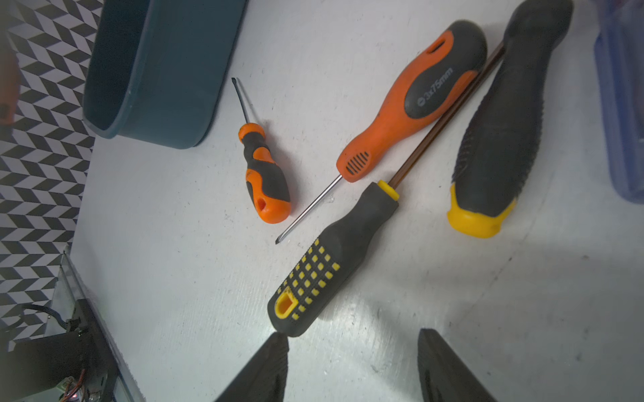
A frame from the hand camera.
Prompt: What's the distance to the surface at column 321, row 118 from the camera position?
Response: Depth: 0.155 metres.

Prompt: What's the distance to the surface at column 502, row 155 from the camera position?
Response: Depth: 0.080 metres.

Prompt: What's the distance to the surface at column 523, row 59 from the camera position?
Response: Depth: 0.086 metres.

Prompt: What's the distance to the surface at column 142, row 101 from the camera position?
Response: Depth: 0.171 metres.

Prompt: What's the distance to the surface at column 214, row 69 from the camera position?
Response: Depth: 0.199 metres.

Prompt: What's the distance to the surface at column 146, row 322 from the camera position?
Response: Depth: 0.250 metres.

